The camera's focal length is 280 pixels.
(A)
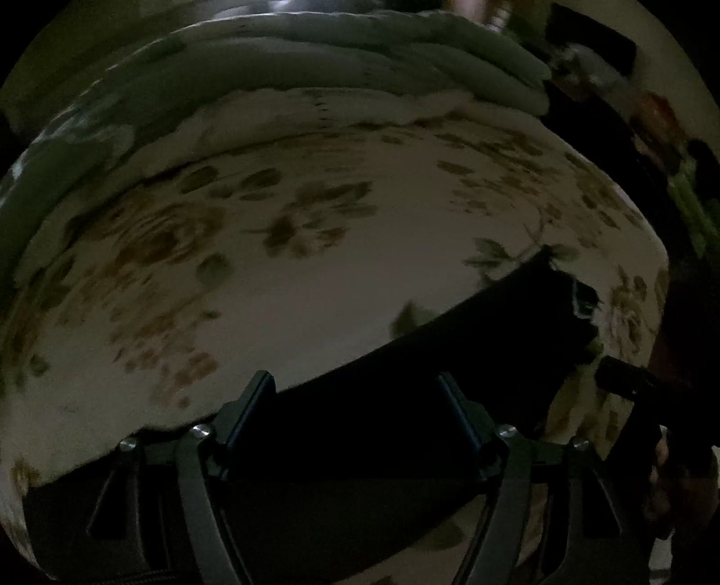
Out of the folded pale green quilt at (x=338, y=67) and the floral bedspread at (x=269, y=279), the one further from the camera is the folded pale green quilt.
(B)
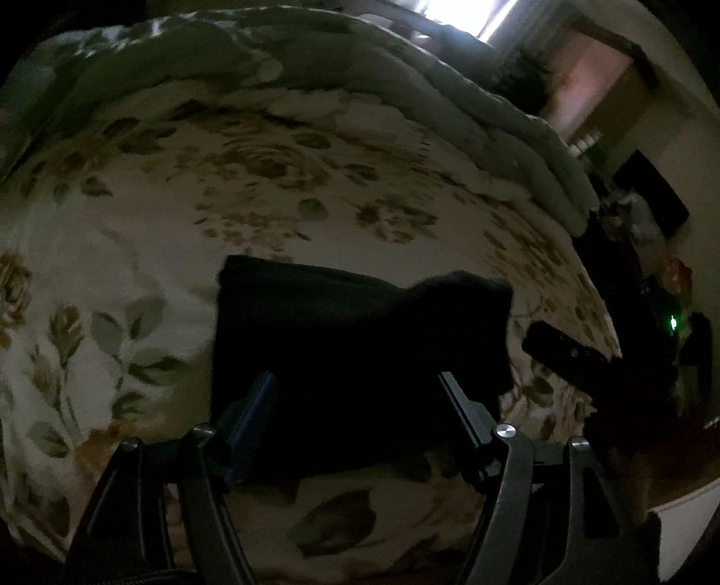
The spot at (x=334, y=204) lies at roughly 38 centimetres from the camera.
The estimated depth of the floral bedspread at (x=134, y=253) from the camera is 22 centimetres.
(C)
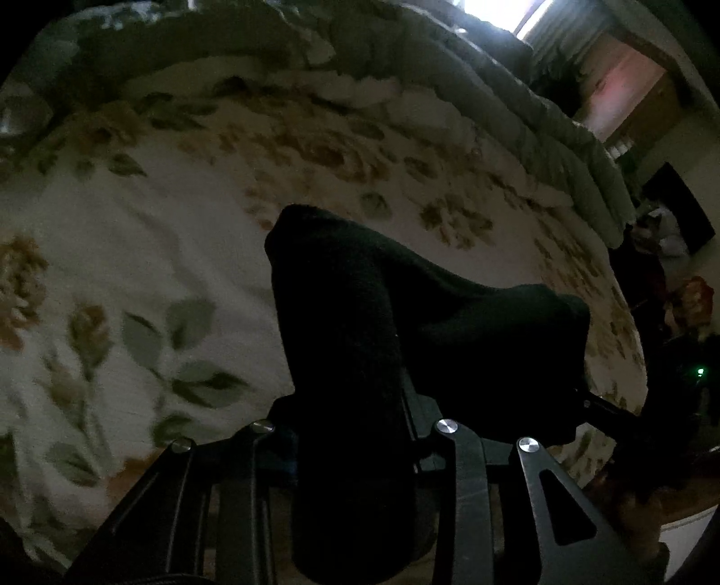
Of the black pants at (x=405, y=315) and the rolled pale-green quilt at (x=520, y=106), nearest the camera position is the black pants.
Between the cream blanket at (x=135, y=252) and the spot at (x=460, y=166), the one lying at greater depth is the spot at (x=460, y=166).
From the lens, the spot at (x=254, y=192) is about 27 centimetres away.
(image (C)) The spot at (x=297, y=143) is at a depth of 34 centimetres.
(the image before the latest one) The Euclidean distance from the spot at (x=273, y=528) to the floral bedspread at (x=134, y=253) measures 29 centimetres.
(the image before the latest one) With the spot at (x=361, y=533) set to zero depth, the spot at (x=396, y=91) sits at 27 centimetres.
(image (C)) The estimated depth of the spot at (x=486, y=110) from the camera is 43 centimetres.
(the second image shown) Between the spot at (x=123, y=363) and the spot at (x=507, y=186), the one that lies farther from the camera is the spot at (x=507, y=186).
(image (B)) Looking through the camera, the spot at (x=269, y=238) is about 30 centimetres away.
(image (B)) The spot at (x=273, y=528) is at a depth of 15 centimetres.
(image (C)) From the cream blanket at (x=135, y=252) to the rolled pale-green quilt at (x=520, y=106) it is 81 centimetres.
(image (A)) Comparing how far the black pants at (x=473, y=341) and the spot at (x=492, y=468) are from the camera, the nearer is the spot at (x=492, y=468).
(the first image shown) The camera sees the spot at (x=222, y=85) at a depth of 33 centimetres.
